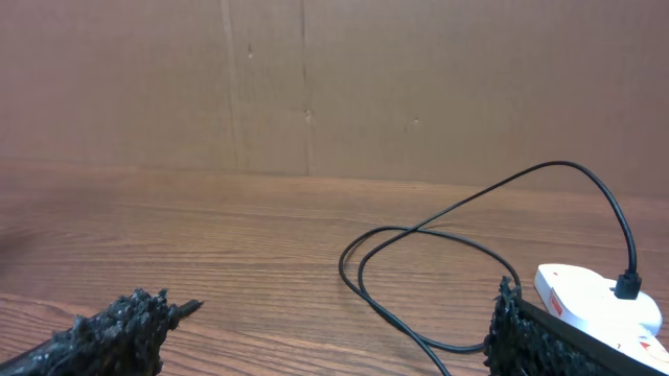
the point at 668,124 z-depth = 0.52m.
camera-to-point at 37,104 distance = 0.72m.
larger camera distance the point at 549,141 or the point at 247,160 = The point at 247,160.
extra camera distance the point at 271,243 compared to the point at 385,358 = 0.16m.
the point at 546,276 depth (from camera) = 0.35m.
